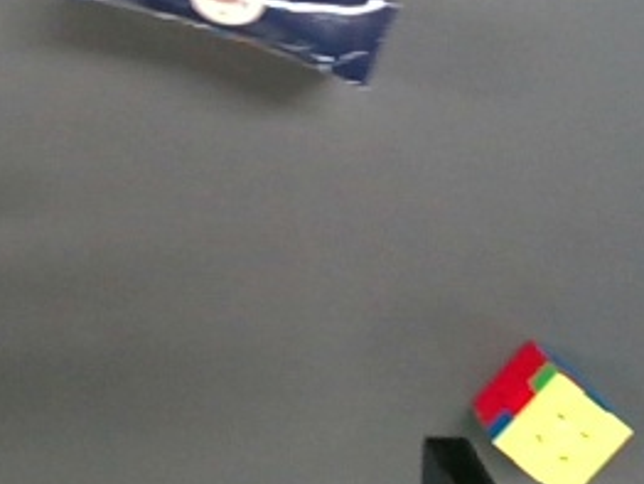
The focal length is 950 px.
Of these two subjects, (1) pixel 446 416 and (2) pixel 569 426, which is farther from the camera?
(1) pixel 446 416

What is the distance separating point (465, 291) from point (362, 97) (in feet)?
0.453

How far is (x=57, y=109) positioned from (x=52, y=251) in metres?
0.089

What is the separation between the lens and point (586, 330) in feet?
2.057

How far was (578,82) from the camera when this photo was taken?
1.929 feet

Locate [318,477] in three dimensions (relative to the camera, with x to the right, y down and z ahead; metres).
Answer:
(-0.005, 0.150, 0.633)

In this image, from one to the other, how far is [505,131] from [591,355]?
0.154m

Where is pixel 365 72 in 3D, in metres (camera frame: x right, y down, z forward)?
(0.020, -0.081, 0.452)

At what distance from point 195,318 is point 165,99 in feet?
0.455

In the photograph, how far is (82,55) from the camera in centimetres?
55.2

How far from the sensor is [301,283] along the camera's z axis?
23.63 inches

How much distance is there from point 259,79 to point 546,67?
0.567ft

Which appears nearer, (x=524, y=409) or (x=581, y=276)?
(x=524, y=409)

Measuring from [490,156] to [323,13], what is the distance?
19.4 cm

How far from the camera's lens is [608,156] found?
1.972ft

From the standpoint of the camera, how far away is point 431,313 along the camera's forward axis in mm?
614

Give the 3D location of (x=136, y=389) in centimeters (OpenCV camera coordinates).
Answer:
(-11.9, 9.3, 60.6)

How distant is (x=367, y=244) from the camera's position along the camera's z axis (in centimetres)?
59.9

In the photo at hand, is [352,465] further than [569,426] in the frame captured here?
Yes

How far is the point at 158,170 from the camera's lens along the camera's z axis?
57.4cm

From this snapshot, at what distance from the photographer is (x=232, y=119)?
0.571 m
